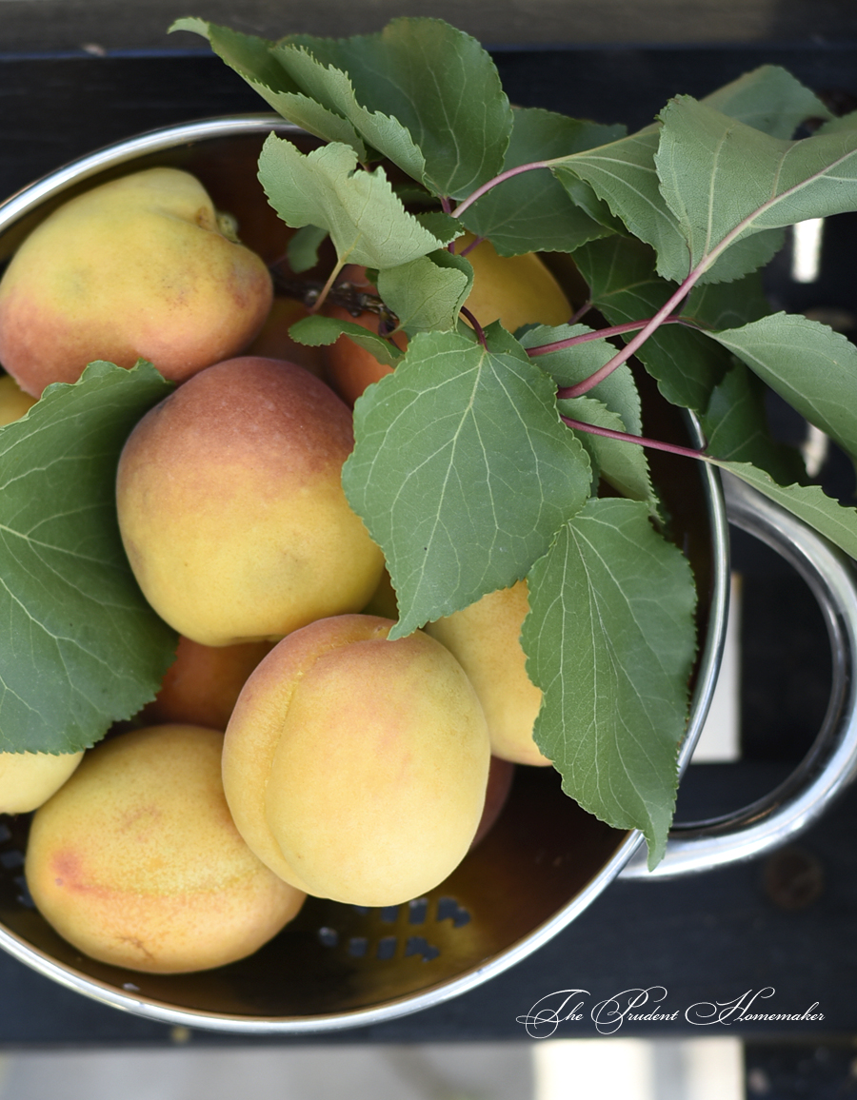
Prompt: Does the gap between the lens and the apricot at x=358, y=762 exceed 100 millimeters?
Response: yes

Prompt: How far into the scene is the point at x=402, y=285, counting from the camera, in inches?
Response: approx. 9.4 inches

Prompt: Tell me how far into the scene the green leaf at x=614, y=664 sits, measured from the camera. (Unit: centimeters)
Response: approx. 25.9 centimeters

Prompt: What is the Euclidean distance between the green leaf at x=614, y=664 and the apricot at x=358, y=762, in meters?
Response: approx. 0.054 meters

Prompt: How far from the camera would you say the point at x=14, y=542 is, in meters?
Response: approx. 0.260 meters

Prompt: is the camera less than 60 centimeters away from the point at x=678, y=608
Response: yes

